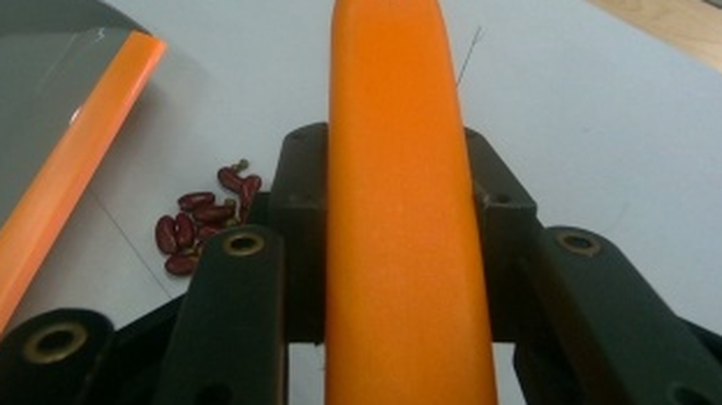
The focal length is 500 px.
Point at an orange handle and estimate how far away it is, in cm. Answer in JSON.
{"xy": [408, 341], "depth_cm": 6.6}
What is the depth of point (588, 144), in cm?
24.7
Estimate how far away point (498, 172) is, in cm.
8.8
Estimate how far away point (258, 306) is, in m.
0.060
